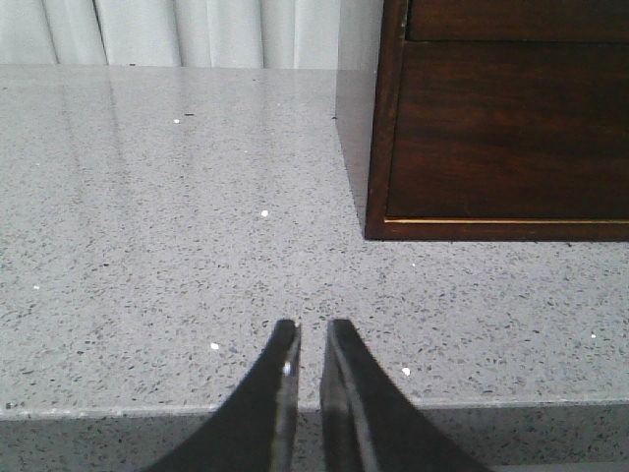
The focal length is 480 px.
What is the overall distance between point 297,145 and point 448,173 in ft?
0.661

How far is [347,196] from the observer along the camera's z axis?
0.352 meters

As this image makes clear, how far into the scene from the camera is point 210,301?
0.241 m

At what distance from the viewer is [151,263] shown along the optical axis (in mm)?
270

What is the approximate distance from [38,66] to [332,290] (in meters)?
0.678

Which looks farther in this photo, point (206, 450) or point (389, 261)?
point (389, 261)

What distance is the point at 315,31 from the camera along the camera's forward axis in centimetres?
73.8

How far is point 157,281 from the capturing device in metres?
0.255

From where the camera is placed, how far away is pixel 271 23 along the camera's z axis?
2.406 feet

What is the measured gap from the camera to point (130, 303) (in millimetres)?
239

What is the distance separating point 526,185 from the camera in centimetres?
27.9

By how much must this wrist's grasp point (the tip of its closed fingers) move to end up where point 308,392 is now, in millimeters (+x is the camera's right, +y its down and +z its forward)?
(-2, 37, 76)

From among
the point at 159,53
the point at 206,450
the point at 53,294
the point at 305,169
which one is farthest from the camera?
the point at 159,53

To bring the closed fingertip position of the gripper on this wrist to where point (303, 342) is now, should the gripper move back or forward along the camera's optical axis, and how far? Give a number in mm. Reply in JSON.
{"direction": "forward", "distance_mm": 100}

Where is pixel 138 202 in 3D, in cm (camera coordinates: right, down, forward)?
(-12.2, -1.0, 33.6)

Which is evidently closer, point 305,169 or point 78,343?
point 78,343

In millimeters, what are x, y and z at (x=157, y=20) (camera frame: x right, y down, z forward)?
(-229, -285, 710)

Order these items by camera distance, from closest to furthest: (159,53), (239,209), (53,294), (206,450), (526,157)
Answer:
(206,450) < (53,294) < (526,157) < (239,209) < (159,53)

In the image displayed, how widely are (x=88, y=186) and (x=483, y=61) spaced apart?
0.280 meters

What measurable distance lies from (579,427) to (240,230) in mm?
202

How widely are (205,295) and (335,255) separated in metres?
0.077

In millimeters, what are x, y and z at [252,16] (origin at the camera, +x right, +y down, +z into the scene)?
(-93, -295, 718)

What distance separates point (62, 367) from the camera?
7.96 inches

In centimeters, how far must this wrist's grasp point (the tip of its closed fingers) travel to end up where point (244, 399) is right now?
4.0

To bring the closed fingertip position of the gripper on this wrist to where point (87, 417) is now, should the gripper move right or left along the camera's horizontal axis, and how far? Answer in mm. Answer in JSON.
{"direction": "left", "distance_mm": 84}

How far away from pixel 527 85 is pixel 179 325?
0.211 meters

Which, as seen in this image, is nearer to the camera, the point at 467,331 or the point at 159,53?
the point at 467,331
